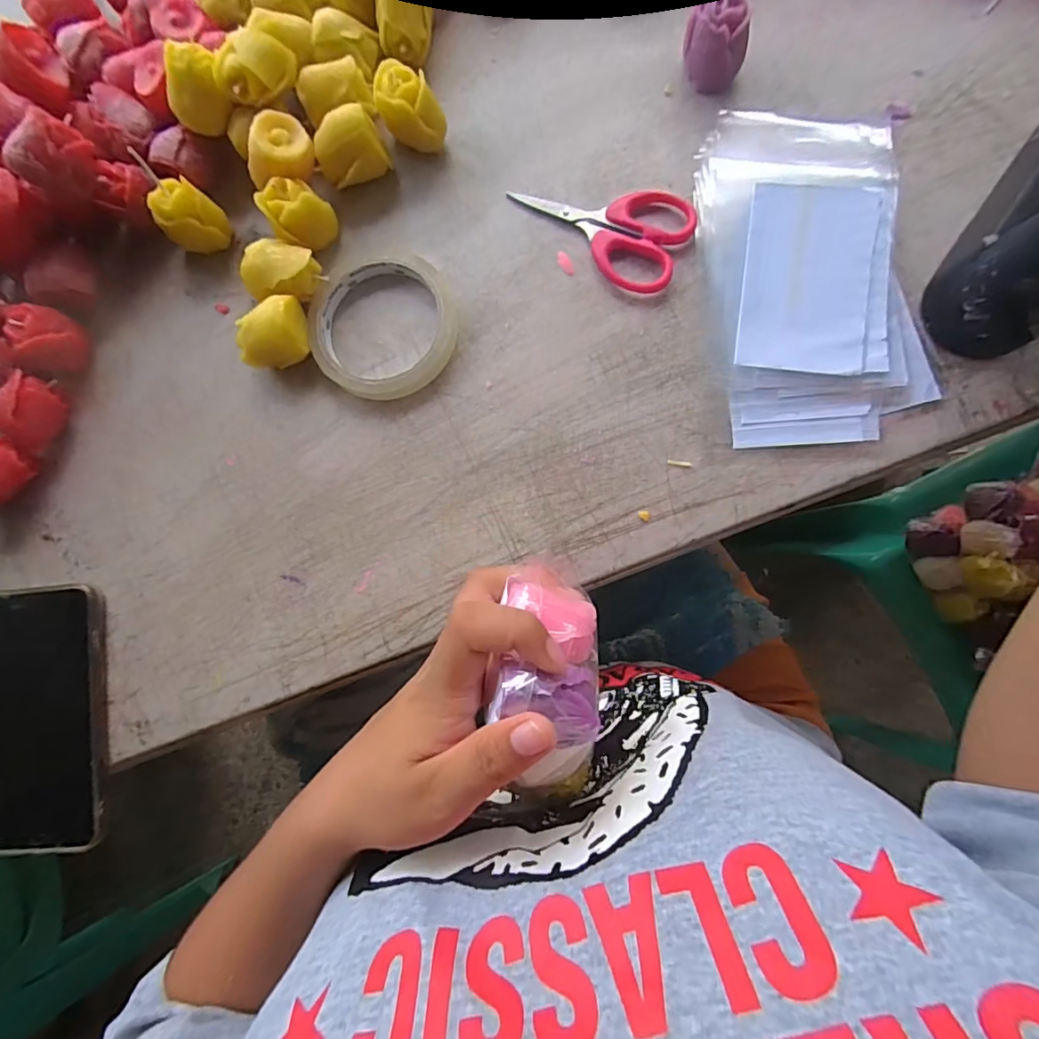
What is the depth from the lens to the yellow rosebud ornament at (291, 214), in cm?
32.5
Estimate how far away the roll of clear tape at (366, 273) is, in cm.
32.6
